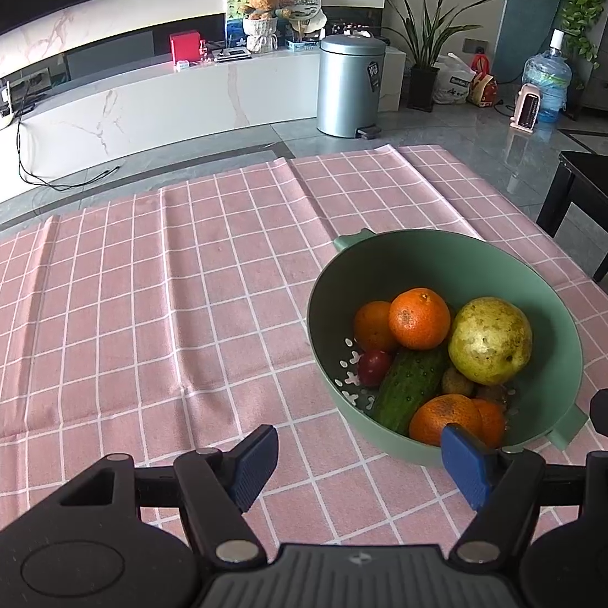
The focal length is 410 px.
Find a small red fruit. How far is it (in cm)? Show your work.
Location: (374, 366)
Edge pixels: (364, 386), (380, 350)
Size in pixels = √((380 − 364)² + (386 − 350)²) = 39 px
Physical size ≈ 3.0 cm
Distance from the camera = focal length × physical size / size in pixels = 410 × 3.0 / 39 = 31.5 cm
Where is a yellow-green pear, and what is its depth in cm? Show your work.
Location: (489, 341)
Edge pixels: (482, 385), (500, 298)
Size in pixels = √((500 − 482)² + (385 − 298)²) = 89 px
Physical size ≈ 6.4 cm
Distance from the camera = focal length × physical size / size in pixels = 410 × 6.4 / 89 = 29.5 cm
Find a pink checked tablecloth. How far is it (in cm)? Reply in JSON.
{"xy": [110, 308], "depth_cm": 35.5}
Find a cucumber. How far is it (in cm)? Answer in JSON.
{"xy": [410, 388], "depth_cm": 28.0}
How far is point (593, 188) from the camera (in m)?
0.567
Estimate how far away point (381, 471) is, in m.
0.285
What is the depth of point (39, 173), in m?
1.185
